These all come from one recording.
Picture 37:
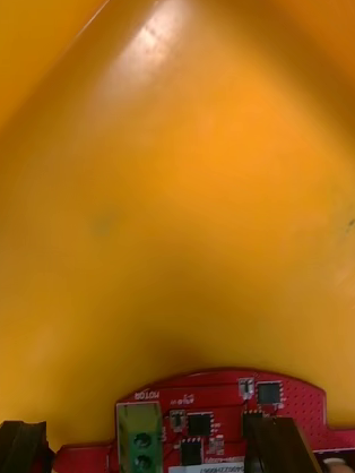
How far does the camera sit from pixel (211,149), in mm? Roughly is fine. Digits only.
105
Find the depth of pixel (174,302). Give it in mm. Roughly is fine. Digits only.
111
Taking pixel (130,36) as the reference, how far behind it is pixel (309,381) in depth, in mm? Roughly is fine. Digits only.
20
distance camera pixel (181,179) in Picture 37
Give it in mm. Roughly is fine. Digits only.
105
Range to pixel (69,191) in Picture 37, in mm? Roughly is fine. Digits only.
103
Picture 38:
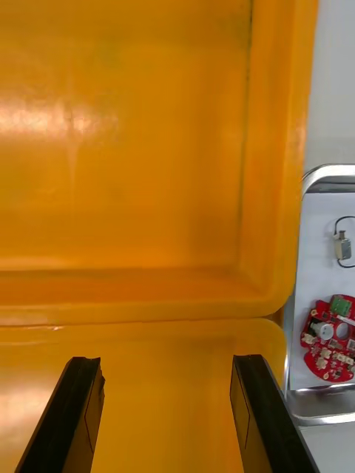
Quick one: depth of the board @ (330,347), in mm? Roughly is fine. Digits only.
297
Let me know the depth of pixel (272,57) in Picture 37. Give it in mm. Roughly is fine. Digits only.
103
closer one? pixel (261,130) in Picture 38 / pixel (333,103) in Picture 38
pixel (261,130) in Picture 38
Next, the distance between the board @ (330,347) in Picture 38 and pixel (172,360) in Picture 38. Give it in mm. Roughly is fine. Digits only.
163
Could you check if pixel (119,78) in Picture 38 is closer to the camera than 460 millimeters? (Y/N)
Y
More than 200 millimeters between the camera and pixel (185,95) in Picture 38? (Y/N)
Y
